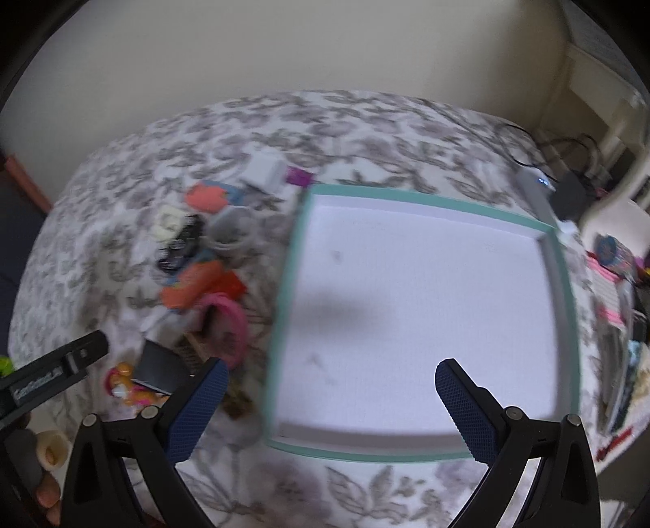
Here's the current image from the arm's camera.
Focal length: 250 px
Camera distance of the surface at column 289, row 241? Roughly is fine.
~244 mm.
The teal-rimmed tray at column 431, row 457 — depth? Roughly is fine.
~141 mm.
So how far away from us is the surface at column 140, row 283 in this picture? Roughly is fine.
~237 mm.
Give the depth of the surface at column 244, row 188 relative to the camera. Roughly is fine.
~277 mm.
